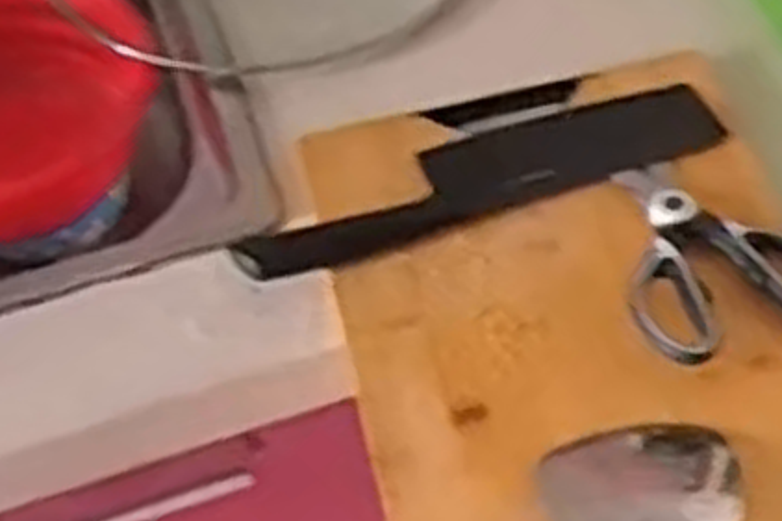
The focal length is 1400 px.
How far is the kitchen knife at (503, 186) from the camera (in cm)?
82.3
